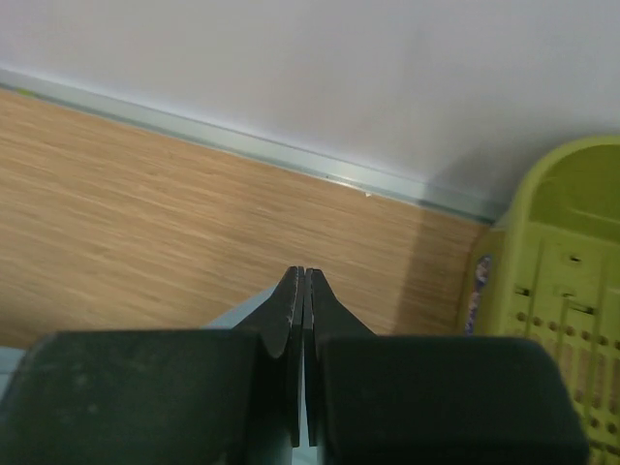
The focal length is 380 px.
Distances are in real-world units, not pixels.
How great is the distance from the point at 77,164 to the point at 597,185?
1.876ft

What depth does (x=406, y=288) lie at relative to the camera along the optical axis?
1.374ft

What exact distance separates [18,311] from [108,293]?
10.4 centimetres

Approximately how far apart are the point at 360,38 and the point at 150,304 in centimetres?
34.6

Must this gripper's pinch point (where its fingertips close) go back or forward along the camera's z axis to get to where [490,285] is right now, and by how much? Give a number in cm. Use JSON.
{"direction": "forward", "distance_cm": 14.7}

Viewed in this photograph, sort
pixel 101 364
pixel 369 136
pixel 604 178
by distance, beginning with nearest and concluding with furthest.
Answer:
1. pixel 101 364
2. pixel 604 178
3. pixel 369 136

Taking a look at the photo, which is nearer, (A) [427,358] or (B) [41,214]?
(A) [427,358]

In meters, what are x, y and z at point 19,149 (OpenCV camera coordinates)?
(-0.385, -0.109, 0.495)

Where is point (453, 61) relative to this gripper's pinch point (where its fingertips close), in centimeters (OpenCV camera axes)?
(10.9, -14.5, 13.1)

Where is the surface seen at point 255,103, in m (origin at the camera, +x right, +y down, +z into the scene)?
(-0.063, -0.144, 0.422)

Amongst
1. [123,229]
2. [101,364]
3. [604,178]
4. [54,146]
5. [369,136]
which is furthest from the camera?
[54,146]

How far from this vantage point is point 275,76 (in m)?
0.365

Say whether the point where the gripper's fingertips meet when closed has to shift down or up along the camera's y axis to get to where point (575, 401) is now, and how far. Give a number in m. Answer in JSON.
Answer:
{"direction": "down", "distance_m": 0.145}

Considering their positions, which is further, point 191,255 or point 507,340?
point 191,255

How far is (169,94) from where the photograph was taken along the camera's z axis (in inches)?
18.33

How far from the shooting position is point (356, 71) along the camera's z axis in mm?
324

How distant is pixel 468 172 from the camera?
1.371ft

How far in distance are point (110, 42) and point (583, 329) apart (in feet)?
1.878

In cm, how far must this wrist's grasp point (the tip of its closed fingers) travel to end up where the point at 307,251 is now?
28.7

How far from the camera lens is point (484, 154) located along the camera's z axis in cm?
37.5

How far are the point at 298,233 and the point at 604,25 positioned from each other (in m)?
0.315

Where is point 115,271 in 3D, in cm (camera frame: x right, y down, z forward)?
(-22.8, 4.6, 43.9)

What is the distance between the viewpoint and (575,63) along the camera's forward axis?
0.250 m

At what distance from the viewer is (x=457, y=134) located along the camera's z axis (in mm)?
360

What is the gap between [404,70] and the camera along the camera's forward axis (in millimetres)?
305

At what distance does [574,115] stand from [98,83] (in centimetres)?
54.1

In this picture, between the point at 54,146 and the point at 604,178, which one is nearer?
the point at 604,178
